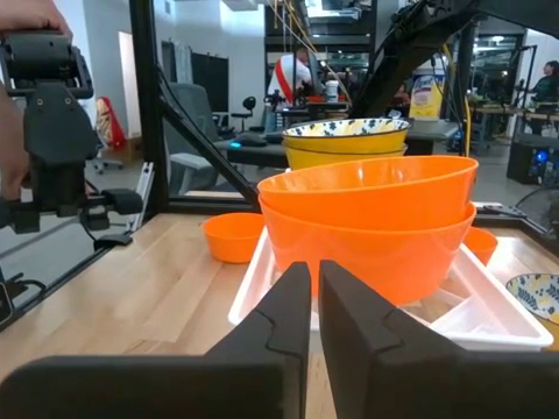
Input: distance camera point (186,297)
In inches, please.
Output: 18.7 in
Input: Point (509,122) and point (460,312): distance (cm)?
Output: 618.1 cm
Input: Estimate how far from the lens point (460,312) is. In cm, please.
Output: 19.1 cm
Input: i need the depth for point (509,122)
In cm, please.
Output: 533.5 cm
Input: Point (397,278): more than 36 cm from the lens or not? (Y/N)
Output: N
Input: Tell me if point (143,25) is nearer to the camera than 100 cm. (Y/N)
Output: Y
